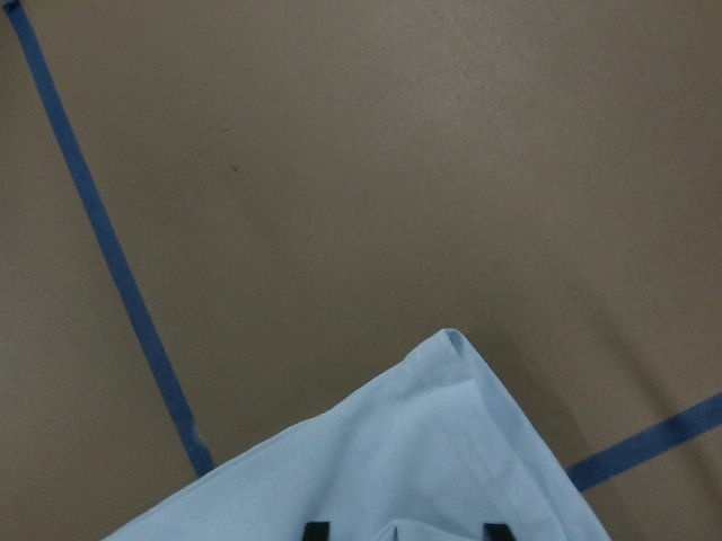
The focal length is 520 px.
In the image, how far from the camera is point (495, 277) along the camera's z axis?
21.7 centimetres

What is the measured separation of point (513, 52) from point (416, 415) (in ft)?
0.534

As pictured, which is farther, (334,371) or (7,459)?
(7,459)

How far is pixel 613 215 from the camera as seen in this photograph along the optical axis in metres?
0.212

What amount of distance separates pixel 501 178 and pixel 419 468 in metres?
0.125

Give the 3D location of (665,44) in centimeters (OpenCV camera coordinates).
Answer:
(12.7, -9.4, 21.7)

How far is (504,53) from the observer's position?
0.759 feet

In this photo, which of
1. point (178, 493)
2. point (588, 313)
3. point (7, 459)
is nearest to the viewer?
point (588, 313)

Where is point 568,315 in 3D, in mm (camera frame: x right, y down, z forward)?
(82, 19, 209)

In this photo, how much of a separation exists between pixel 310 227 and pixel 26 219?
15.6 cm

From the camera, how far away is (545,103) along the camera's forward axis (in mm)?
224

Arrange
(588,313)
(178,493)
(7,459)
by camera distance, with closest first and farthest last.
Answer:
(588,313) → (178,493) → (7,459)

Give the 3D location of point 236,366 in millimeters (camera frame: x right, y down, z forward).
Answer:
(-57, 44, 235)

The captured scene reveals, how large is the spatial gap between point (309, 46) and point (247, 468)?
7.75 inches

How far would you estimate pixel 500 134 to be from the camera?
226 mm

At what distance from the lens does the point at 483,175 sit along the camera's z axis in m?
0.225

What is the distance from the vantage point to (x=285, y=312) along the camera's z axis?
234mm

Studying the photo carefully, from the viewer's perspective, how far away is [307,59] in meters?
0.251

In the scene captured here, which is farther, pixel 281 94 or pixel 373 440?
pixel 281 94

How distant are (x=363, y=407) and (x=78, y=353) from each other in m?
0.145

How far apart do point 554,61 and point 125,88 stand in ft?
0.692

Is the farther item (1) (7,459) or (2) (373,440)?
(1) (7,459)

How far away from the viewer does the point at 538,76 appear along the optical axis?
227mm
